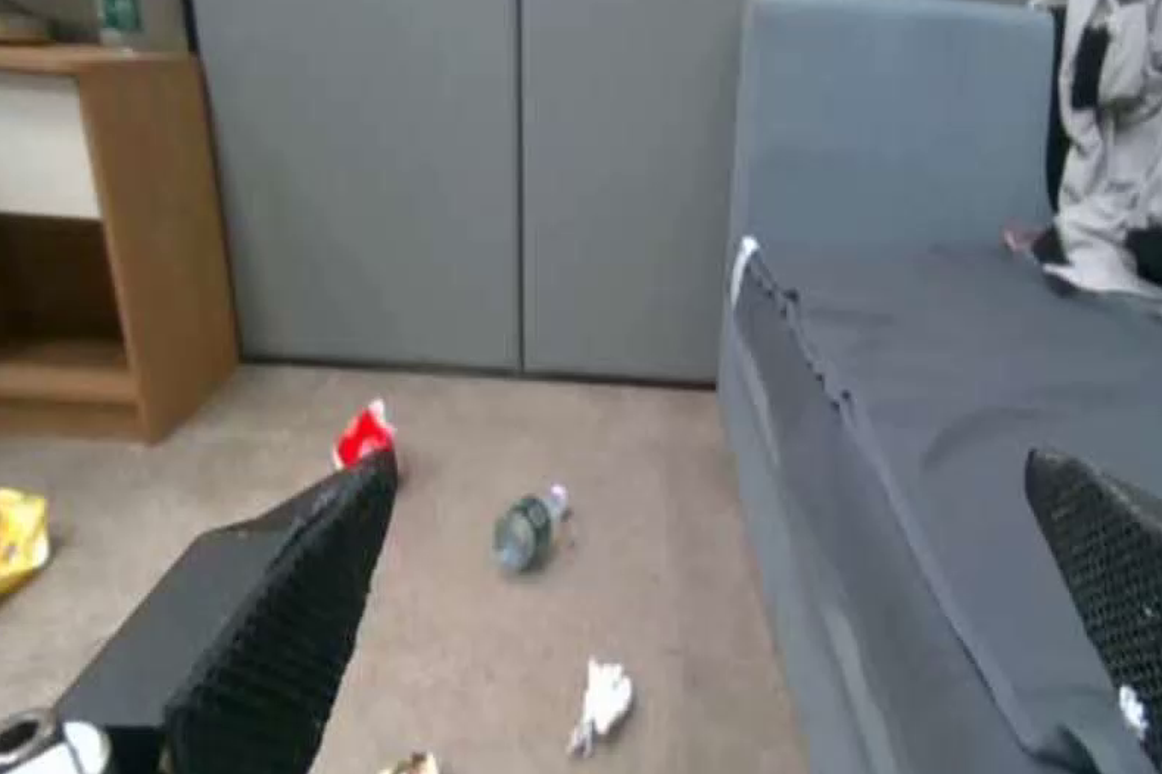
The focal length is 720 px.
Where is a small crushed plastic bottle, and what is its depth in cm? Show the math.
Pixel: (529, 524)
Edges: (504, 514), (552, 538)
Apparent size = √((552 − 504)² + (538 − 514)²) = 54 px
True size ≈ 7.4 cm
Distance = focal length × true size ÷ apparent size = 720 × 7.4 ÷ 54 = 98.7 cm
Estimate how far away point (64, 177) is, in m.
1.007
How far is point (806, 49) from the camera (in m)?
1.140
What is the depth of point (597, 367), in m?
1.496
